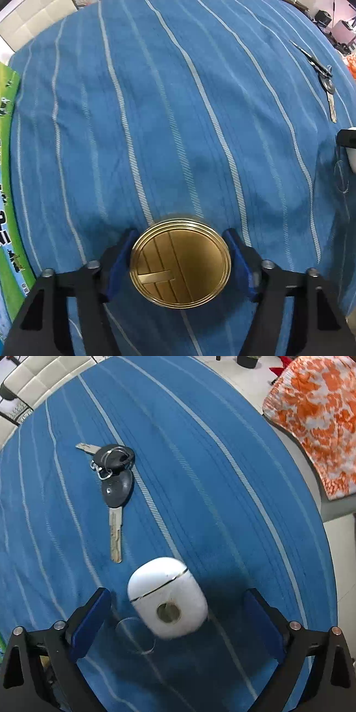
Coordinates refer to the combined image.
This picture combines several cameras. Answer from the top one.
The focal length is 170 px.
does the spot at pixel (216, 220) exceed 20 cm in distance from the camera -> no
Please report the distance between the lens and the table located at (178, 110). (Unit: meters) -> approximately 0.117 m
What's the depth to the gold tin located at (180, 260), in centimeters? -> approximately 9.4 cm
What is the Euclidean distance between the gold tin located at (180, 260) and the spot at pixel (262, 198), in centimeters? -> approximately 7.2 cm
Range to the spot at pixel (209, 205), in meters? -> approximately 0.111 m
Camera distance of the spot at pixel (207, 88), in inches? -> approximately 4.7 in
